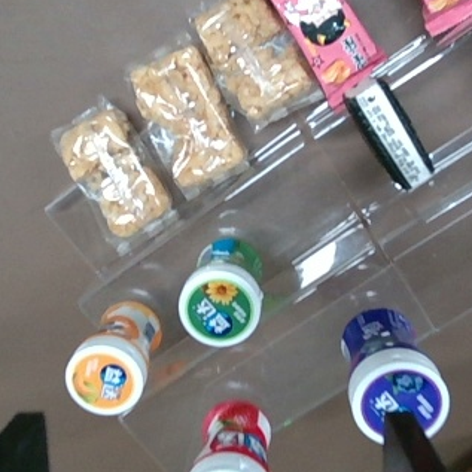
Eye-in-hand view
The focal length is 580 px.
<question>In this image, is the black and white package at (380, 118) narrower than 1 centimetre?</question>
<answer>no</answer>
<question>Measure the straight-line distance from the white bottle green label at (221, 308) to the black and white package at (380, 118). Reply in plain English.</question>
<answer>Somewhere around 16.3 centimetres.</answer>
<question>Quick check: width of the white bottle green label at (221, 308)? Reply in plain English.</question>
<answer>4.3 centimetres wide.</answer>
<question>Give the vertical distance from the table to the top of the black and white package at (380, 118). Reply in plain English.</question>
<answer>Its top is 14.2 centimetres up.</answer>
